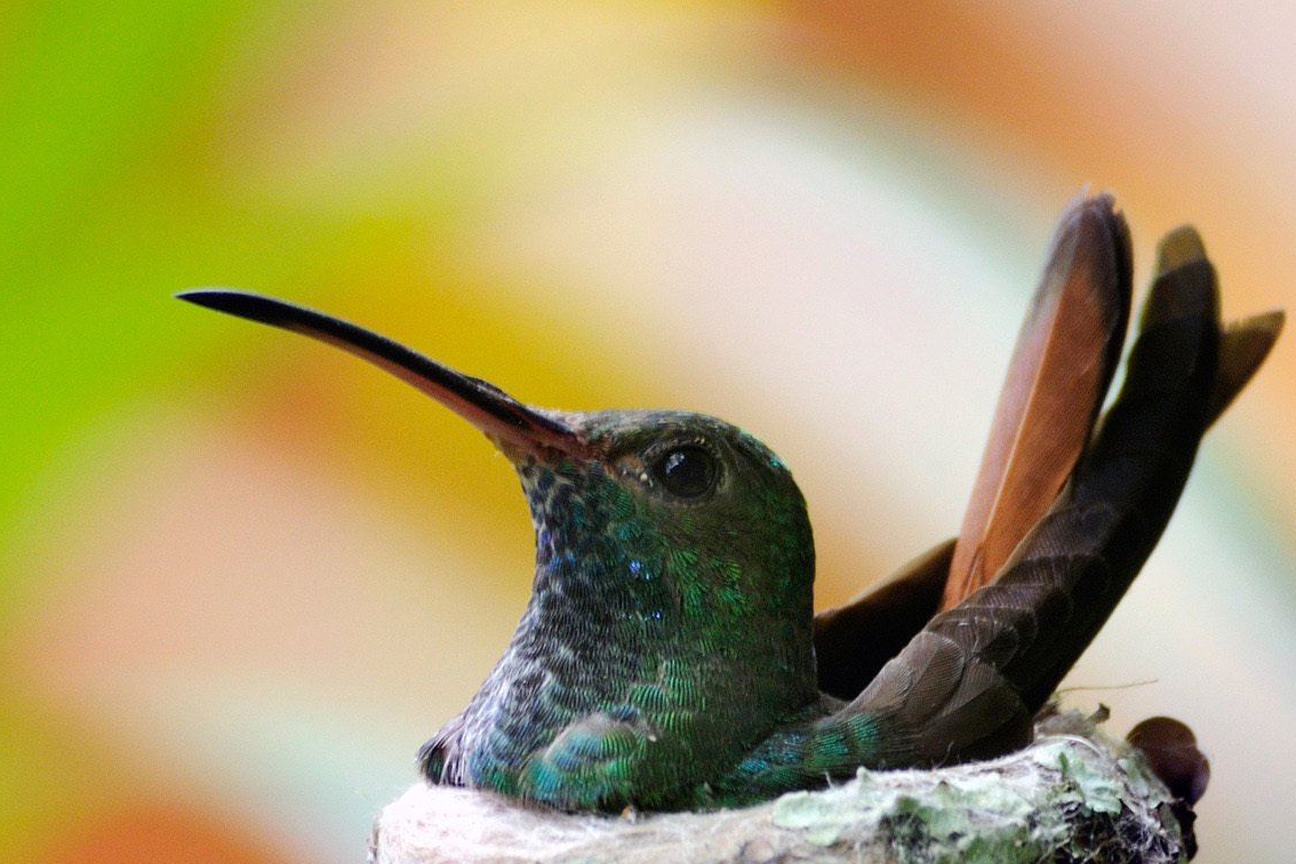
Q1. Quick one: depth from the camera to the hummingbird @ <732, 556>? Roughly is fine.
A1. Looks like 12 cm.

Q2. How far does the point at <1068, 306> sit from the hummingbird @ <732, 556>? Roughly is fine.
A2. The distance is about 2 cm.

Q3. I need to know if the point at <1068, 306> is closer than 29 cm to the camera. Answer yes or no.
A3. Yes

